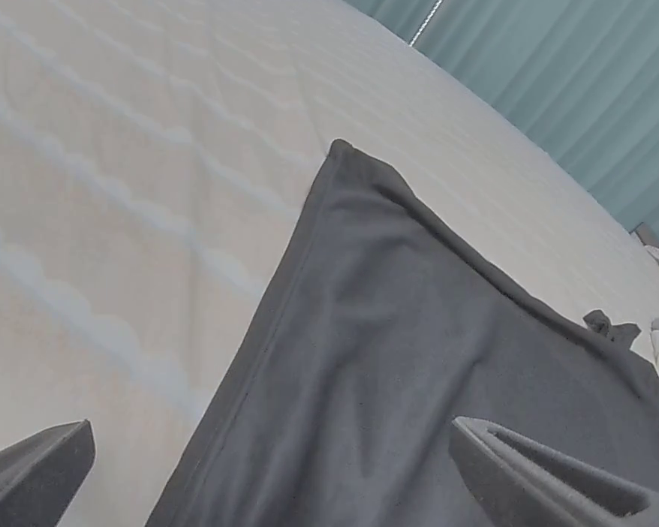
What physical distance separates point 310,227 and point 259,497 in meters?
0.177

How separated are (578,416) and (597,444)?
0.035 m

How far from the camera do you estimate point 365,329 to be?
0.792 feet

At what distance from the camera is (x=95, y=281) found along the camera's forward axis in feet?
0.549

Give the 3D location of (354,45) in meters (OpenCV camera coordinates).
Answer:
(0.062, -0.453, 0.746)

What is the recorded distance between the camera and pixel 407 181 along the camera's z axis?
1.396 ft

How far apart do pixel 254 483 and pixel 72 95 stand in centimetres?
28.2

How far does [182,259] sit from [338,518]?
153mm

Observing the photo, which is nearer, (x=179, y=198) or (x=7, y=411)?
(x=7, y=411)

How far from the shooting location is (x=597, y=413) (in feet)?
1.134

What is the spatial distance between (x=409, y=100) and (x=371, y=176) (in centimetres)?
37.6

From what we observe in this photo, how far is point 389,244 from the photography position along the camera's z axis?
0.312 meters

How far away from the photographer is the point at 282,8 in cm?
67.6

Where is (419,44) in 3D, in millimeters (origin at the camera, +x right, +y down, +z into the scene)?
(387, -876, 1436)

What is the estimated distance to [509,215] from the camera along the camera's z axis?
54.8cm

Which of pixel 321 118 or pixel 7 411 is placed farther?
pixel 321 118

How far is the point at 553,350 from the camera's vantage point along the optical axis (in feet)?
1.197

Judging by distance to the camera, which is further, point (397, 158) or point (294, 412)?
point (397, 158)

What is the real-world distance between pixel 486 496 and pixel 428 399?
16.0cm

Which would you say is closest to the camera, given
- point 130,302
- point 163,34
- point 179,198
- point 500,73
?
point 130,302

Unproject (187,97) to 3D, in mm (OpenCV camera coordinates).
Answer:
(-121, -144, 305)

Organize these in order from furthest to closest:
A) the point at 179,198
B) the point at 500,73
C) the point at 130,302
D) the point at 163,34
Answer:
1. the point at 500,73
2. the point at 163,34
3. the point at 179,198
4. the point at 130,302

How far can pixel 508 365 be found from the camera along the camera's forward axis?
30.6 cm
